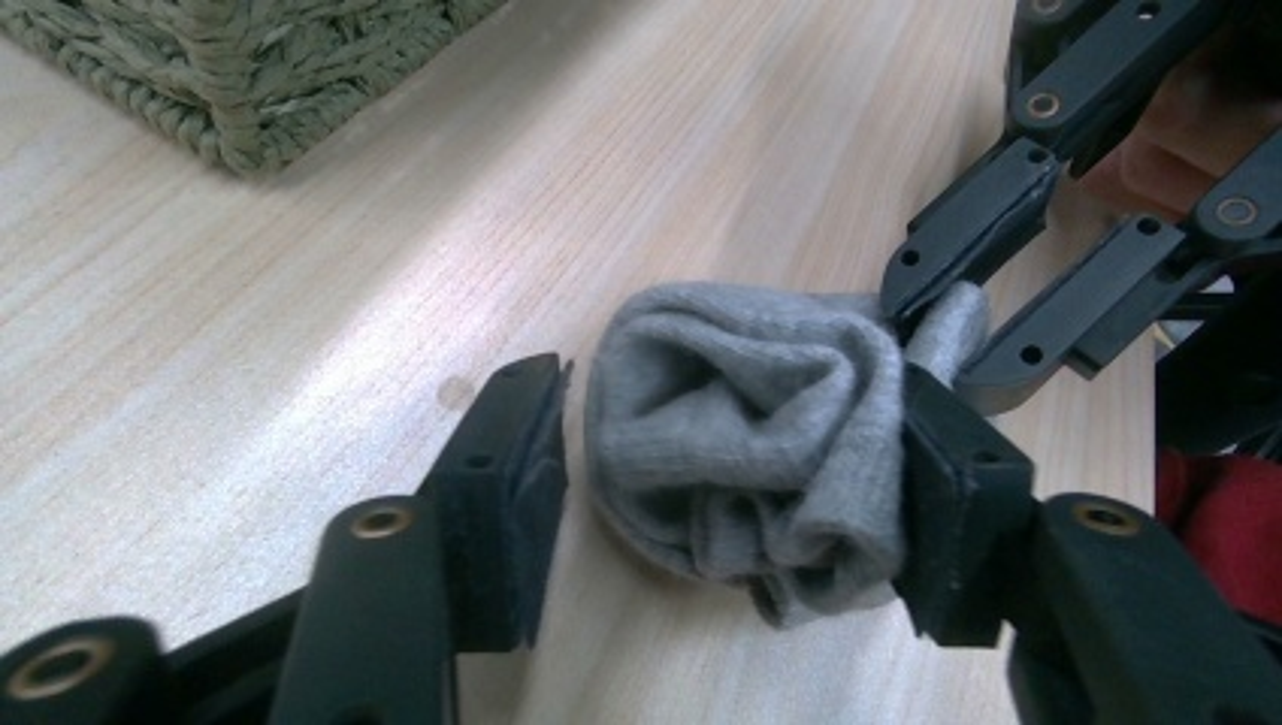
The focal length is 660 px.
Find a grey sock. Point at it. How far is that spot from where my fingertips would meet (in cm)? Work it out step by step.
Where the fingertips would meet: at (697, 406), depth: about 11.4 cm
Grey sock: at (745, 397), depth: about 8.9 cm
Forward = object depth - fingertip depth = 8.9 - 11.4 = -2.5 cm
Right of the fingertips: about 0.4 cm
Down from the fingertips: about -0.3 cm
Straight-line distance = sqrt(forward^2 + right^2 + down^2) = sqrt((-2.5)^2 + 0.4^2 + (-0.3)^2) = 2.5 cm
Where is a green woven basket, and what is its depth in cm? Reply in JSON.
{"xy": [246, 74], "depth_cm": 9.9}
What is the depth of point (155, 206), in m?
0.110
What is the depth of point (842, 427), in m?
0.080
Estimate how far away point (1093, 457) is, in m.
0.159
